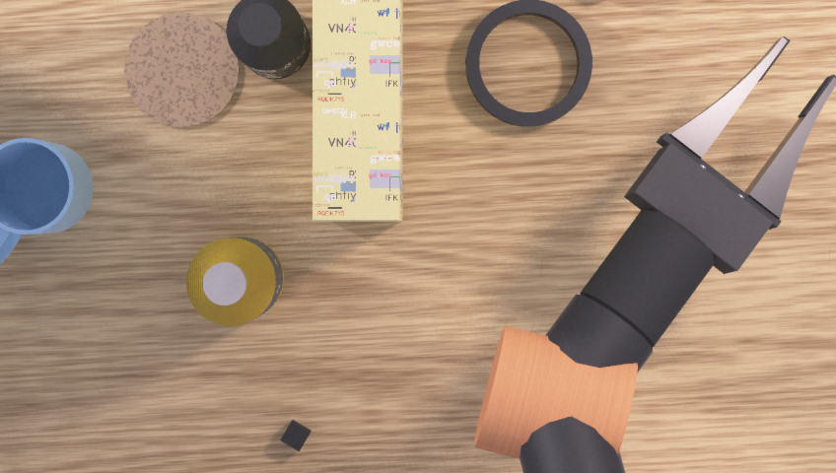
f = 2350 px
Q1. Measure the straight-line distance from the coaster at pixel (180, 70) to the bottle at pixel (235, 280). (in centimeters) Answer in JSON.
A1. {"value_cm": 24}

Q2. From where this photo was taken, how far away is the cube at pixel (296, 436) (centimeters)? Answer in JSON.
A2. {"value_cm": 179}

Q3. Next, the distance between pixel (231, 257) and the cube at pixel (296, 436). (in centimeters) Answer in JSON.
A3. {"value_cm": 19}

